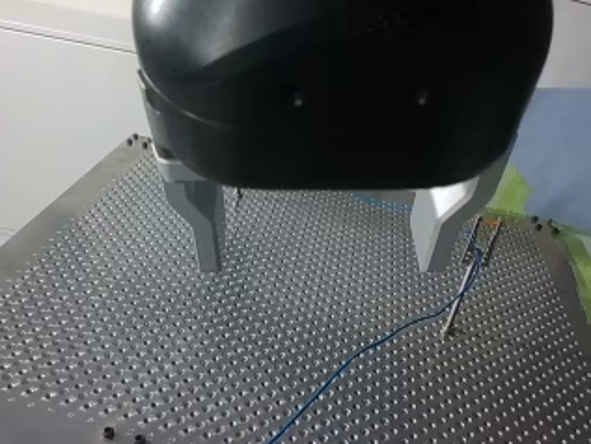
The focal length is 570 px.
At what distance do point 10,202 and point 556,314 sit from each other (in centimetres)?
165.6

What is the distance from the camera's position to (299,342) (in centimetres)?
66.9

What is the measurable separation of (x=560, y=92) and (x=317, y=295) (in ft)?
3.207

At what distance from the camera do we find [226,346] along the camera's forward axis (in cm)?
64.2

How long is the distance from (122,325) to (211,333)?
10.3 cm

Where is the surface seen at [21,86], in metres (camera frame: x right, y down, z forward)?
(-0.779, -0.384, 1.605)

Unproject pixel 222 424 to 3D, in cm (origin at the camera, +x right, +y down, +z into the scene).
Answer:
(-7.1, 19.8, 54.8)

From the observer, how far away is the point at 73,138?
65.39 inches

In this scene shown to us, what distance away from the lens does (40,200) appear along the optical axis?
5.893 feet

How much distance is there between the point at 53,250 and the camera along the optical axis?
744 mm

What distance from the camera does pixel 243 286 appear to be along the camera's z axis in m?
0.745

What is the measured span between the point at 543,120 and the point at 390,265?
29.33 inches

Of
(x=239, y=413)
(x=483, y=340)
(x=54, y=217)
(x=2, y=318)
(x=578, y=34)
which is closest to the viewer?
(x=239, y=413)

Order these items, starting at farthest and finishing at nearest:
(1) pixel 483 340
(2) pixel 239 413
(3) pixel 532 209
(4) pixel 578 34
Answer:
(4) pixel 578 34 → (3) pixel 532 209 → (1) pixel 483 340 → (2) pixel 239 413

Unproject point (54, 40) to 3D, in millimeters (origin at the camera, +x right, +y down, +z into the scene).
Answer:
(-646, -488, 1522)

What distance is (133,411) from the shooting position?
54.2cm

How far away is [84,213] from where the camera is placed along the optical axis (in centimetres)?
83.5

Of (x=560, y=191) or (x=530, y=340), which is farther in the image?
(x=560, y=191)

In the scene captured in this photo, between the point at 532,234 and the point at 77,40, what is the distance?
4.026 feet

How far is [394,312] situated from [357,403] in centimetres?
18.0

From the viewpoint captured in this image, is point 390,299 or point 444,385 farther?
point 390,299

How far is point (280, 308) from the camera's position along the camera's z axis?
71.6cm
